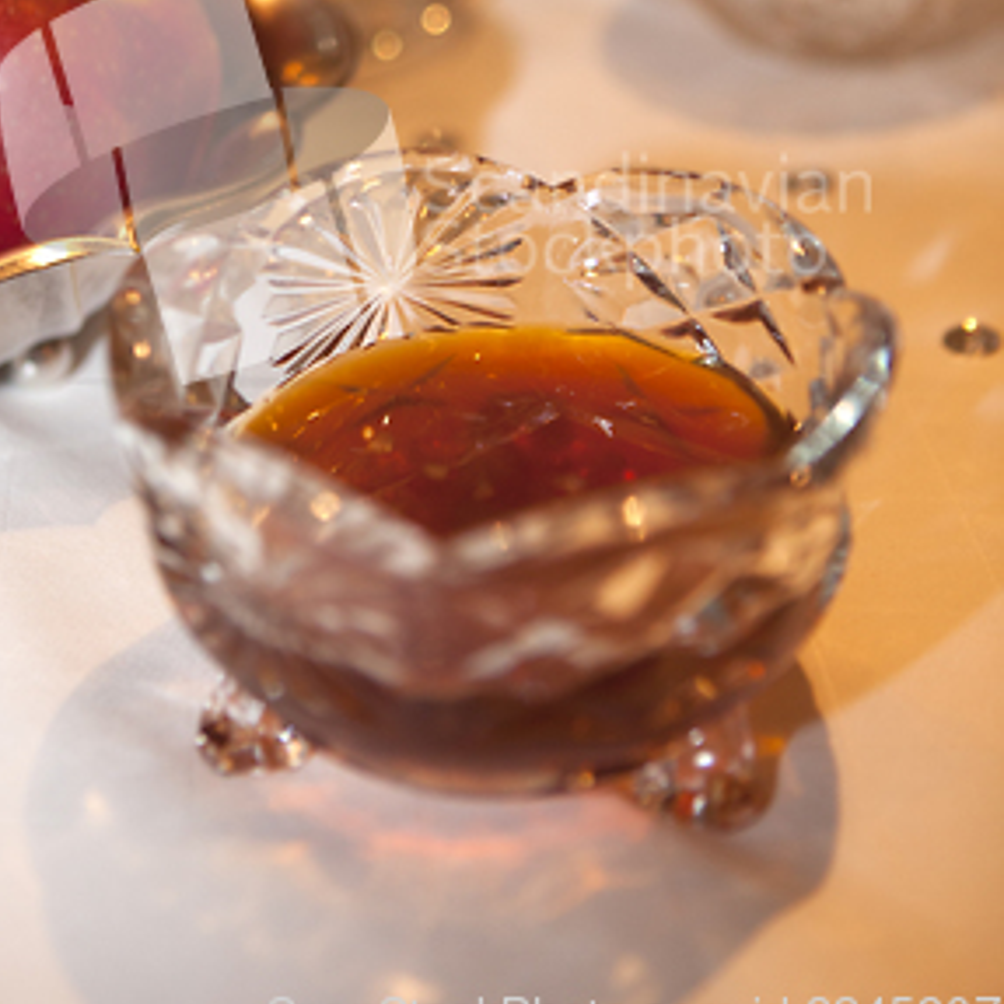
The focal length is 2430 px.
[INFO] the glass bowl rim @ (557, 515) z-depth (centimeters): 38.3
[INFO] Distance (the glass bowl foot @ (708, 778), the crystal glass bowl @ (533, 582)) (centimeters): 7.5
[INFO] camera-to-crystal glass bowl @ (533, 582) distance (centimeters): 38.5
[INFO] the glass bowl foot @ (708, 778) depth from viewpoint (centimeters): 43.5
